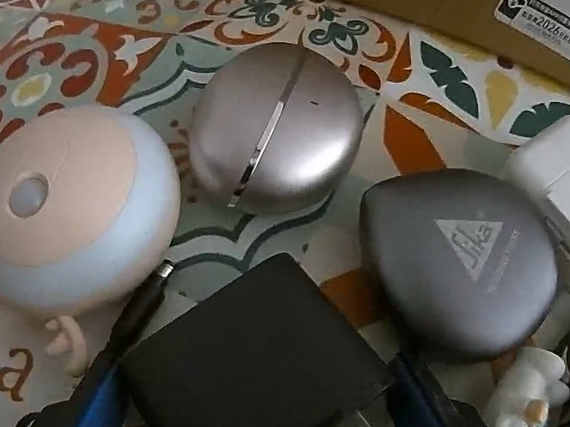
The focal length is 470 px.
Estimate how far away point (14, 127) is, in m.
0.177
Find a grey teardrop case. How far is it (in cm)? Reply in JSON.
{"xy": [463, 265], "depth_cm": 10.9}
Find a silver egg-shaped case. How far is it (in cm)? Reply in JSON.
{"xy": [278, 130], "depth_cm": 13.0}
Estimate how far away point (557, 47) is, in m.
0.154
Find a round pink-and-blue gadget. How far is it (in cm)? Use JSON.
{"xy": [74, 220], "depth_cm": 11.6}
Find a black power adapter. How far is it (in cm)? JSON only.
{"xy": [251, 382], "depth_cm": 9.6}
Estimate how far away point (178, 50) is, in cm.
18.7
